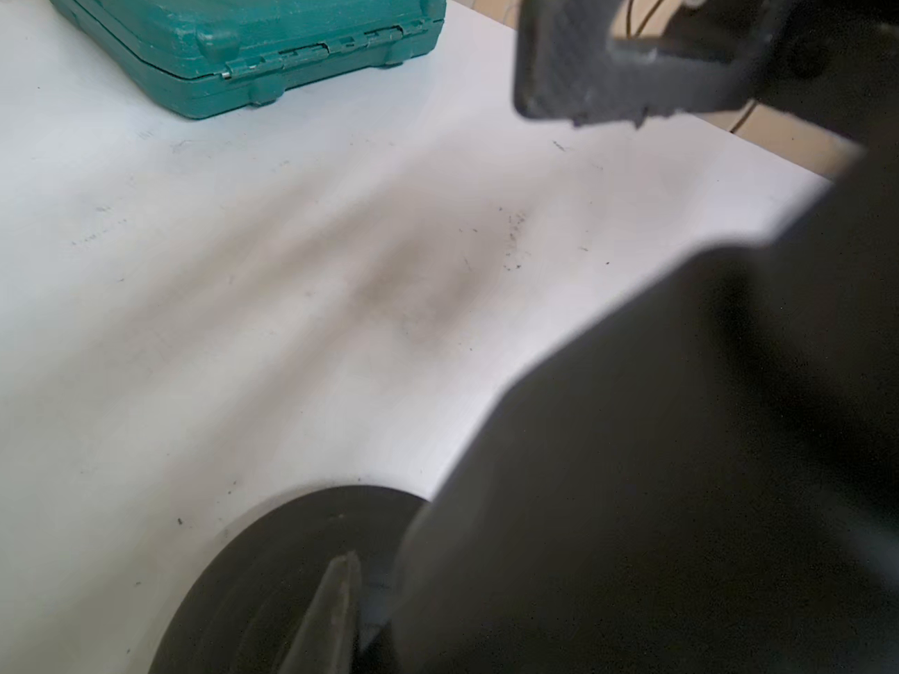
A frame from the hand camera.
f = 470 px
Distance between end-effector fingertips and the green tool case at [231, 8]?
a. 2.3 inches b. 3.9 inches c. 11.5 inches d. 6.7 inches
c.

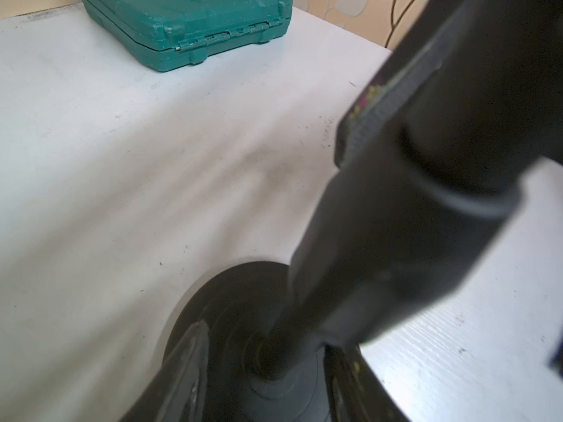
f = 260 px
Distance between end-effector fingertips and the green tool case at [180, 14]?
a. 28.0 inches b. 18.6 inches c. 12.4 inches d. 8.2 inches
c.

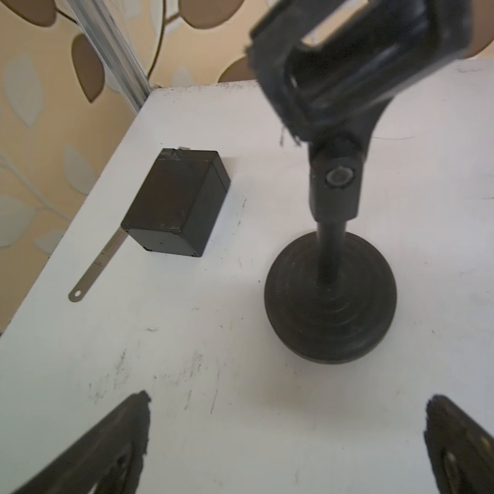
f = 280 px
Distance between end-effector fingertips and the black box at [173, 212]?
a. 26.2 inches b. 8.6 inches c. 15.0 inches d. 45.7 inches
b.

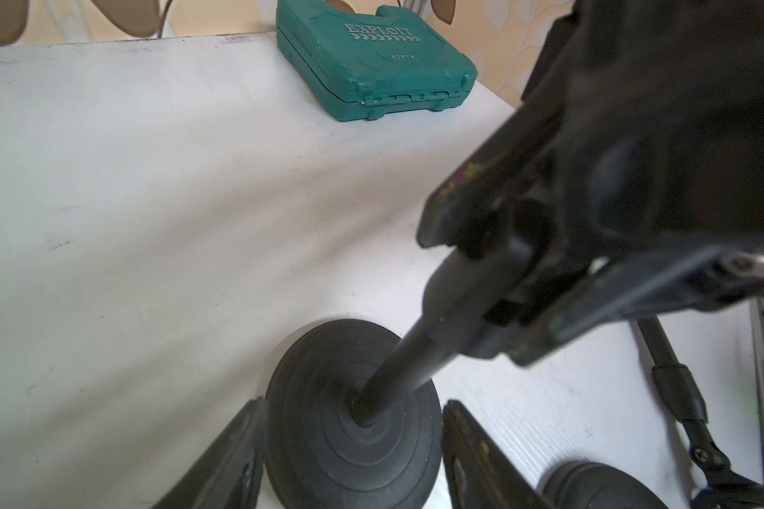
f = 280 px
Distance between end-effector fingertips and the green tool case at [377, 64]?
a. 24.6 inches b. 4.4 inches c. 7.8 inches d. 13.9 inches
d.

